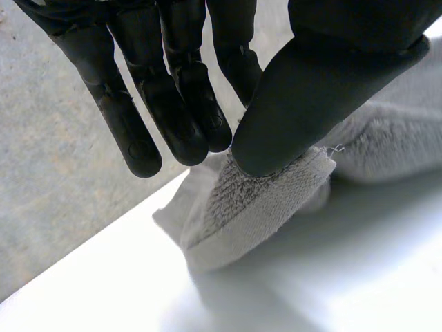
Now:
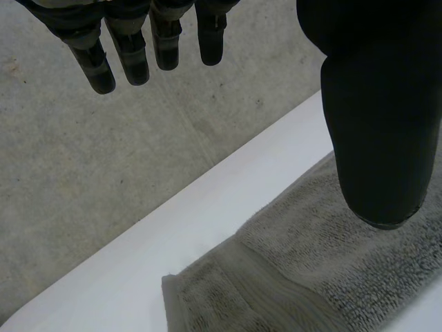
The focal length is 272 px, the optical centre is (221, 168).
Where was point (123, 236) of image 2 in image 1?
[126, 216]
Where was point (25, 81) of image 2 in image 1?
[14, 38]
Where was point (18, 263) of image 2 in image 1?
[7, 246]
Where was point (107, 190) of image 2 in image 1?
[107, 166]
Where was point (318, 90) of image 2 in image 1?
hidden
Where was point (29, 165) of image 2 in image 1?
[19, 135]
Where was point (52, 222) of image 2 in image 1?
[46, 200]
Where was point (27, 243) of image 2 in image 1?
[16, 223]
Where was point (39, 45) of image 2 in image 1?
out of view
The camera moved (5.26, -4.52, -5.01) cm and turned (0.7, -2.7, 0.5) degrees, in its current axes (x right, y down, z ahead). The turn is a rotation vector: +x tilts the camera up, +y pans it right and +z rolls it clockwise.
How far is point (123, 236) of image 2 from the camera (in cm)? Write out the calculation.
In image 1: (126, 216)
Lens distortion: small
Without the rotation = (126, 216) rotated by (-0.7, 2.7, -0.5) degrees = (140, 219)
Disparity in x = 140 − 123 = 17 px
Pixels from centre = 140 − 221 = -81 px
Depth = (focal length × move right − pixels from centre × move ahead) / disparity = (272 × 5.26 − (-81) × (-5.01)) / 17 = (1430.72 − 405.81) / 17 = 1024.91 / 17 = 60.3 cm
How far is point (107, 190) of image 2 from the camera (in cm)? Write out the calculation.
In image 1: (107, 166)
Lens distortion: small
Without the rotation = (107, 166) rotated by (-0.7, 2.7, -0.5) degrees = (122, 170)
Disparity in y = 170 − 190 = -20 px
Pixels from centre = 170 − 168 = 2 px
Depth = (focal length × move down − pixels from centre × move ahead) / disparity = (272 × (-4.52) − 2 × (-5.01)) / (-20) = (-1229.44 − (-10.02)) / (-20) = -1219.42 / (-20) = 61.0 cm
